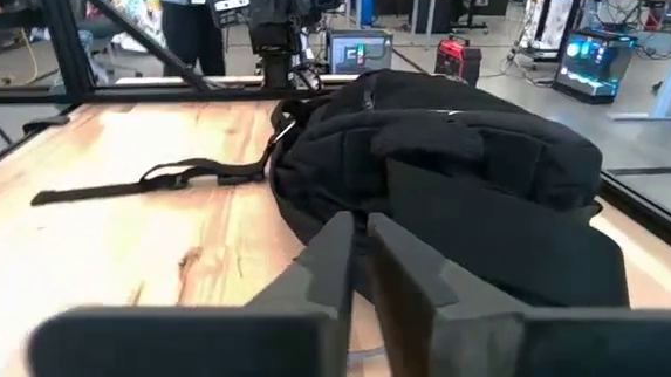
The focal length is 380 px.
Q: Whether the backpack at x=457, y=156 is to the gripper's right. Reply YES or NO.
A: YES
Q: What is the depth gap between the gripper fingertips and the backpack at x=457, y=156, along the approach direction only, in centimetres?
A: about 11.6 cm
